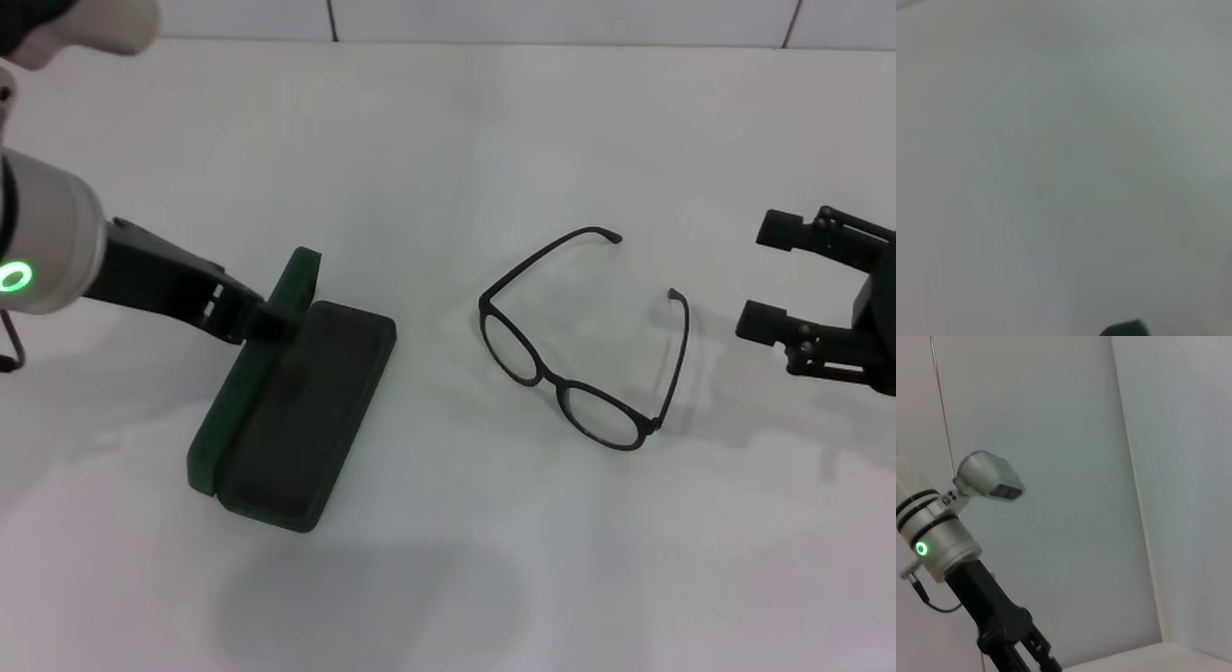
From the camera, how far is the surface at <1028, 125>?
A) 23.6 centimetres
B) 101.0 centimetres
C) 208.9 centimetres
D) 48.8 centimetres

D

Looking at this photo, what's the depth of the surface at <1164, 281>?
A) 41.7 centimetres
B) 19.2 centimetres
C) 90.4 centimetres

A

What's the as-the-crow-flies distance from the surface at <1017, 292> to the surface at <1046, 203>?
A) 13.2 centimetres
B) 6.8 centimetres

B

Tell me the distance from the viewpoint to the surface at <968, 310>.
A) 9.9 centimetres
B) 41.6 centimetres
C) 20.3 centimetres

B

